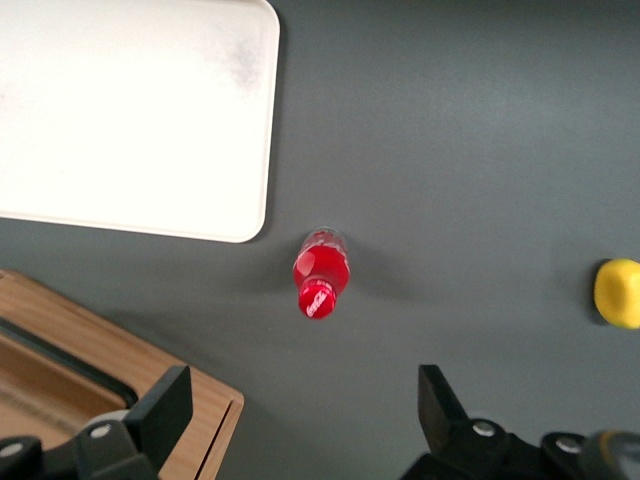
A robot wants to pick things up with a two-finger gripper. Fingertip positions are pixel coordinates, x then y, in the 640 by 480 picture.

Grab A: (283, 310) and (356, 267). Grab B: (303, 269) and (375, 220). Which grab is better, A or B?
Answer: A

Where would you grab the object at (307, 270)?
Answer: [[287, 278], [349, 284]]

